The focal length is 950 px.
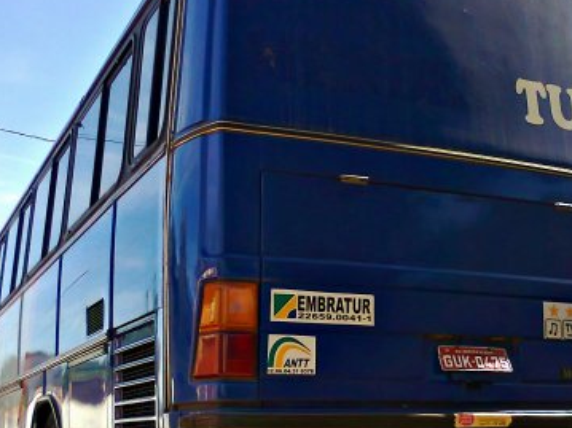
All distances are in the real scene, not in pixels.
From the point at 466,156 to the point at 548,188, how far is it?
55 cm

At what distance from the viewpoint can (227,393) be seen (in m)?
4.03

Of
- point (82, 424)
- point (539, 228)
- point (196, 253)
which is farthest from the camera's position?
point (82, 424)

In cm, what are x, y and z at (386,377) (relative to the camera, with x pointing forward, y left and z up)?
(436, -46, -76)

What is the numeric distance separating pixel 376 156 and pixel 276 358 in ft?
3.74

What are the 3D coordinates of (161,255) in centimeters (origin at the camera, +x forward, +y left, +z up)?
(449, 58, -19)

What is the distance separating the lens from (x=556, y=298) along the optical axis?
192 inches

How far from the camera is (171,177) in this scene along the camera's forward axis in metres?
4.54

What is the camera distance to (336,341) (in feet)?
14.0

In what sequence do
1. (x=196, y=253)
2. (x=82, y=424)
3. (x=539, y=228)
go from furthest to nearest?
(x=82, y=424), (x=539, y=228), (x=196, y=253)

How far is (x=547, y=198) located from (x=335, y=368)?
1604mm

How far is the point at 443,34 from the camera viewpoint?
503 centimetres

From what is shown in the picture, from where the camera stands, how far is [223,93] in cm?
436

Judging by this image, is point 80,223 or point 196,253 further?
point 80,223

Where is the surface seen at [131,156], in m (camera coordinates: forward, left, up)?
(5.40, 0.86, 0.32)

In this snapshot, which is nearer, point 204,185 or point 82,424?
point 204,185

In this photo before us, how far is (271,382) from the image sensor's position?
412 cm

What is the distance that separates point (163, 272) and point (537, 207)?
6.56 feet

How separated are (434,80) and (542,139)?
74 centimetres

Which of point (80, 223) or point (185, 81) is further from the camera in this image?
point (80, 223)

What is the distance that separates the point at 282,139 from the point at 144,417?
150 cm

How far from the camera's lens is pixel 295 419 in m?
4.09

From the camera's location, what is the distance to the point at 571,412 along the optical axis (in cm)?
475
